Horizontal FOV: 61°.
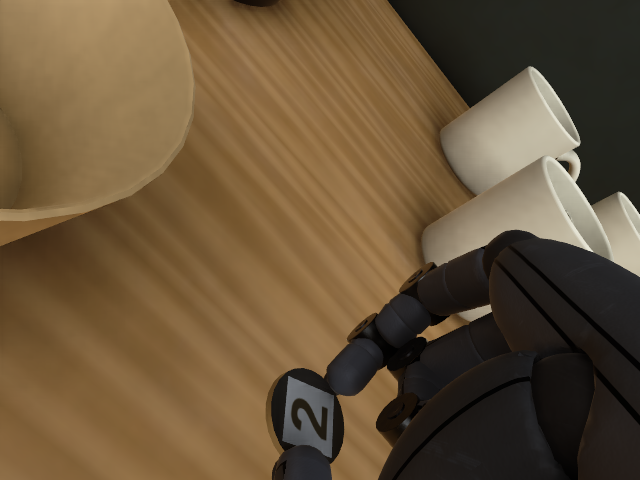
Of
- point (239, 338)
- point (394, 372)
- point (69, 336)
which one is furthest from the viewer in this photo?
point (239, 338)

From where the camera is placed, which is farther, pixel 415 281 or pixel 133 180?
pixel 415 281

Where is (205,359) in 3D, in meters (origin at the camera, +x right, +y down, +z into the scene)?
(-0.043, 0.045, 0.203)

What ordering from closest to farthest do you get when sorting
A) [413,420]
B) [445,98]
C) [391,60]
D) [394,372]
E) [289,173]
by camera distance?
[413,420], [394,372], [289,173], [391,60], [445,98]

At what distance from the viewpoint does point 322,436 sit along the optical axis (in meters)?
0.142

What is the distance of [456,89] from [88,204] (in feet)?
1.913

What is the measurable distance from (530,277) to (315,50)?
340 millimetres

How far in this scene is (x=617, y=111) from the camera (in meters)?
0.595

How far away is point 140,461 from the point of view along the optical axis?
168 mm

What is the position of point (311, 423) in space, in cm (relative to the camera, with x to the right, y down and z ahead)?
(-0.2, 4.8, 14.1)

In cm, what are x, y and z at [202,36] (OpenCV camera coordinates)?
(-6.5, -11.3, 30.2)

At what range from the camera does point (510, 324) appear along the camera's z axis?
9.6 centimetres

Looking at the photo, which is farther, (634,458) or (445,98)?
(445,98)

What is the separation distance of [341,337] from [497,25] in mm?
456

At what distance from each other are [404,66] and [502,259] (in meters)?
0.459

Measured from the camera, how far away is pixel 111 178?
0.143 metres

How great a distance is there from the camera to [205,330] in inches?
8.25

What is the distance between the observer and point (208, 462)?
7.28 inches

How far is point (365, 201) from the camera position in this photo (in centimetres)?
34.9

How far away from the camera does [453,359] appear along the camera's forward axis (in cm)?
13.6

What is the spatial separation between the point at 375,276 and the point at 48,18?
206 millimetres

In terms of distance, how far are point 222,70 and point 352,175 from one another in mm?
105

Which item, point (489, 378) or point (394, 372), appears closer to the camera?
point (489, 378)
